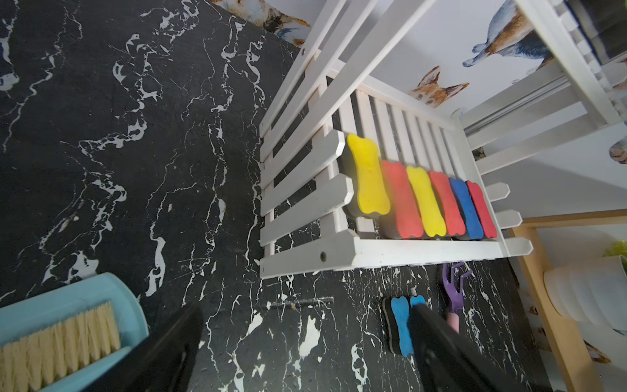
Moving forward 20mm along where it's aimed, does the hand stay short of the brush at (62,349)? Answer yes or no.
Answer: Yes.
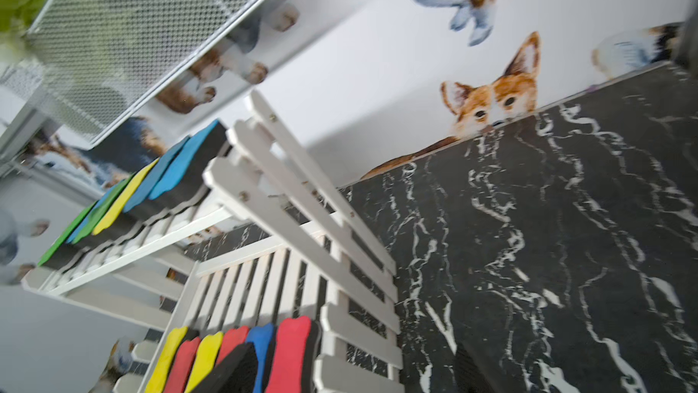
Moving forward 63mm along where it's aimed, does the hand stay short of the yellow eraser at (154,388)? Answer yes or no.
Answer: Yes.
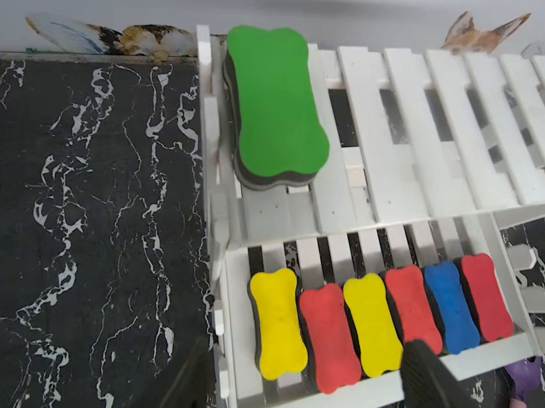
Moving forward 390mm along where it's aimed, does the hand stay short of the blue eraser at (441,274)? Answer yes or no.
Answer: No.
